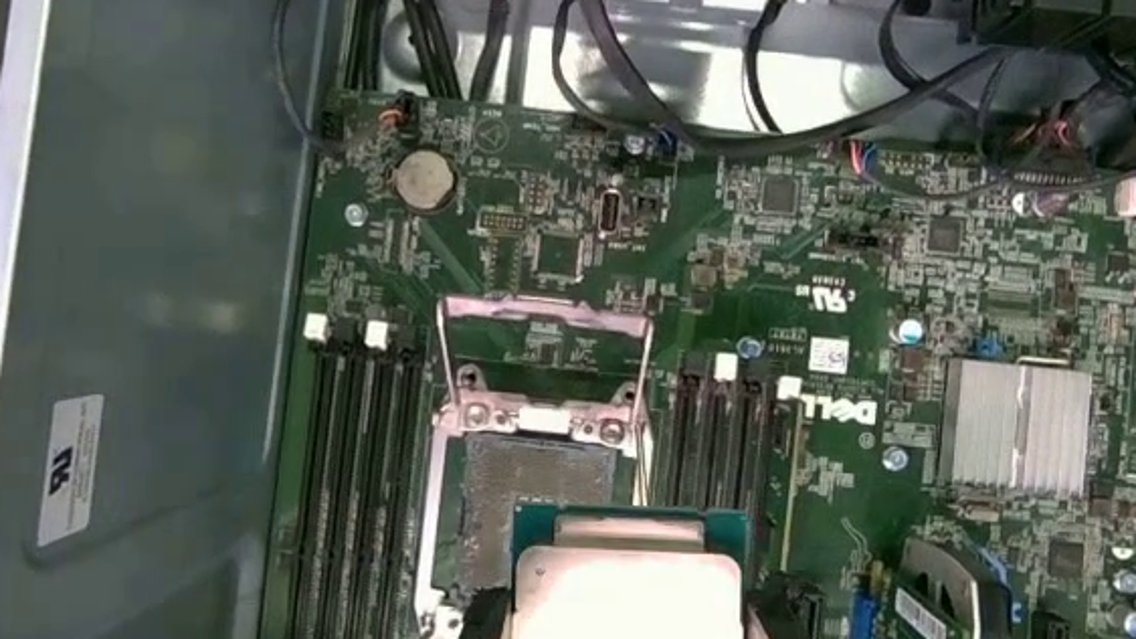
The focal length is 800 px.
Prompt: Could you tell me the width of the silver heatsink? Give it in inches. Roughly is fine.
Response: 2 in.

